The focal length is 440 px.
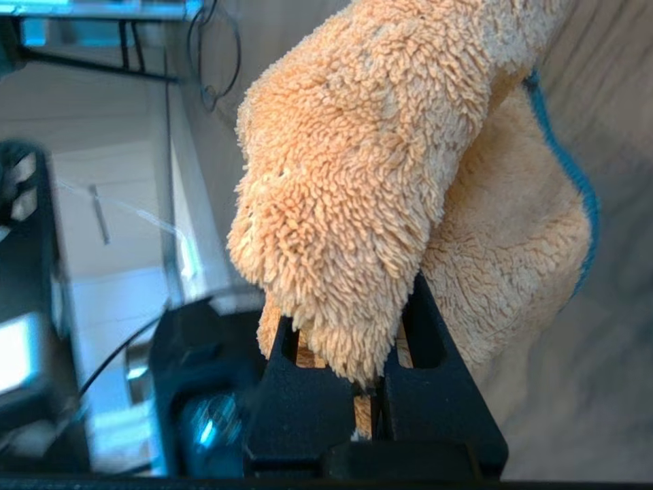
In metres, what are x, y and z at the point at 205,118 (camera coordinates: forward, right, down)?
(1.250, -0.350, -0.362)

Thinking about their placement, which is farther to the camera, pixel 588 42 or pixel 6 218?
pixel 6 218

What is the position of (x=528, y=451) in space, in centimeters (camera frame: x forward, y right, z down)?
(32.4, 14.9, 15.3)

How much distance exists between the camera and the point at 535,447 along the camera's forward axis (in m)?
0.317

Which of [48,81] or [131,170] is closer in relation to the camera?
[48,81]

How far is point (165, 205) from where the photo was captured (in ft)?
8.001

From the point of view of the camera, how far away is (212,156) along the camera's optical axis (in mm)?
1219

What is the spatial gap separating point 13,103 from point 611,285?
2350 mm

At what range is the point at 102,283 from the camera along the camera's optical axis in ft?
8.836

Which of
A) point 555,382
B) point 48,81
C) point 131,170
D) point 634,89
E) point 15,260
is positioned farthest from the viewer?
point 131,170

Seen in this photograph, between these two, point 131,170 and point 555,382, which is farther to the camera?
point 131,170

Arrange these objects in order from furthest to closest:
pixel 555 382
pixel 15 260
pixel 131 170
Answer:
pixel 131 170, pixel 15 260, pixel 555 382

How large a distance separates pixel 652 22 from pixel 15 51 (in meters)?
1.815

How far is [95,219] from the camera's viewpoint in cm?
240.3

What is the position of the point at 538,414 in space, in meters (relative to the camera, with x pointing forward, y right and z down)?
(0.310, 0.150, 0.120)

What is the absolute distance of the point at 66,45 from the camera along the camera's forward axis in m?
1.769

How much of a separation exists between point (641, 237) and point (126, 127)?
2.285 m

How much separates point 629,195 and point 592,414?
13.6 cm

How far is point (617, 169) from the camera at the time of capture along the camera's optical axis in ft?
0.771

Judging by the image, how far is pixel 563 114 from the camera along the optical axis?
25.9 cm

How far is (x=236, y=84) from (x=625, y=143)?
80.4cm

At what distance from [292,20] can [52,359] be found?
508 mm

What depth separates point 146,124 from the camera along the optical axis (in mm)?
2138
